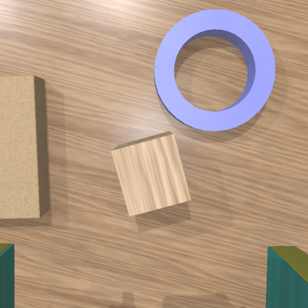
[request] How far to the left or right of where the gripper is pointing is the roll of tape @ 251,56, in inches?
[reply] Around 4 in right.
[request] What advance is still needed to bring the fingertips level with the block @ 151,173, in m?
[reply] 0.17 m along the approach axis.
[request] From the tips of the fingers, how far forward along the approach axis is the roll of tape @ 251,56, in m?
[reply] Roughly 0.20 m ahead of the tips.
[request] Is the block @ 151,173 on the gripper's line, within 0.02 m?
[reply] Yes.
